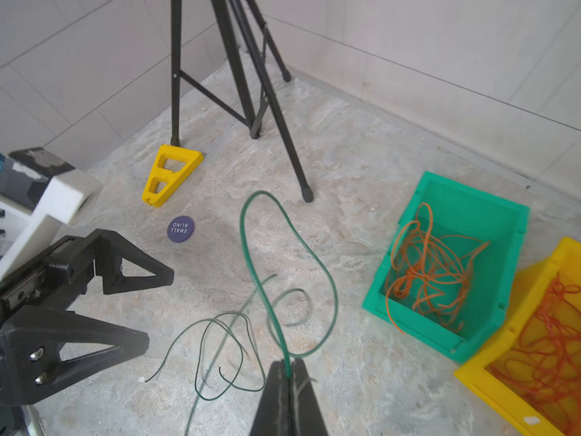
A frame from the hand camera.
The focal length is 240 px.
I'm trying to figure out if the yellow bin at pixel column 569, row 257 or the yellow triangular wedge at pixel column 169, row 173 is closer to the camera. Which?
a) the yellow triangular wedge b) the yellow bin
b) the yellow bin
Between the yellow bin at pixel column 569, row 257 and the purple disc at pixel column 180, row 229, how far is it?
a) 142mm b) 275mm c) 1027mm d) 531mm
d) 531mm
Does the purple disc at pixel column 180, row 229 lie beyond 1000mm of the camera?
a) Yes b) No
b) No
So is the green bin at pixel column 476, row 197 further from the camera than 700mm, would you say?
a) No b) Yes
a) No
